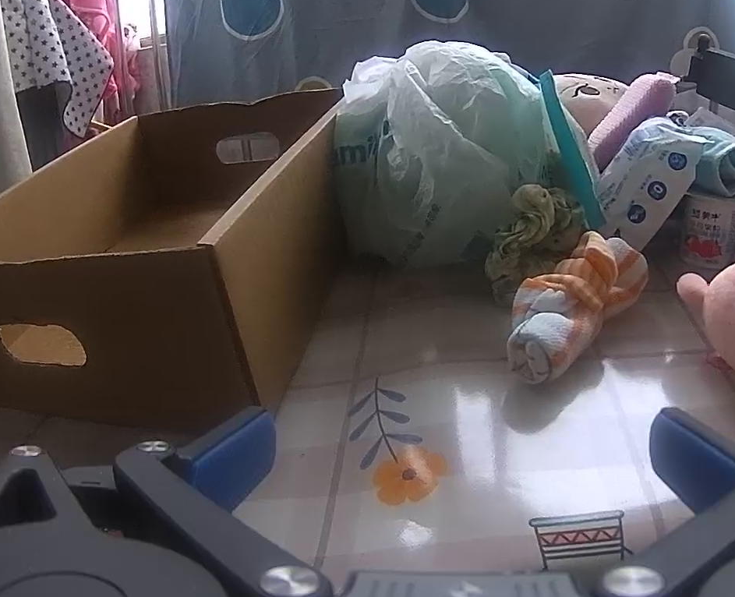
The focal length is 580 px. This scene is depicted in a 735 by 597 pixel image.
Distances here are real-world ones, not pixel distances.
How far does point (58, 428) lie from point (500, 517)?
0.946 feet

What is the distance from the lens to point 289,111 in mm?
595

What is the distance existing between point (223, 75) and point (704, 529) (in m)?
1.812

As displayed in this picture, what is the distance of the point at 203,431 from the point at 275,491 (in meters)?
0.069

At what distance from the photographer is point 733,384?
0.292 metres

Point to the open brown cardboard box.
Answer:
(145,244)

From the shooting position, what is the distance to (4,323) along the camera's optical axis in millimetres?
319

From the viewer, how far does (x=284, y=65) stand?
161.3 centimetres

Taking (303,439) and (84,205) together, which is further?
(84,205)

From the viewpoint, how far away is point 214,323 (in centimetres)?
29.2

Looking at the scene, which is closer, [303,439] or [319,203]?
[303,439]

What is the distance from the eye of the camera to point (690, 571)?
5.8 cm

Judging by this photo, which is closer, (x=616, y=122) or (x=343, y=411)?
(x=343, y=411)

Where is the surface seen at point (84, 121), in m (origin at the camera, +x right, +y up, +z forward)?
(-0.723, 0.425, 1.280)

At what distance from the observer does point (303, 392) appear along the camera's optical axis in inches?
14.28

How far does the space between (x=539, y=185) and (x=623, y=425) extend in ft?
0.621

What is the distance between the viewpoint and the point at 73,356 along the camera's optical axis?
0.418 m

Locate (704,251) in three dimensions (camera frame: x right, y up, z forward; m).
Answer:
(0.259, 0.035, 0.393)
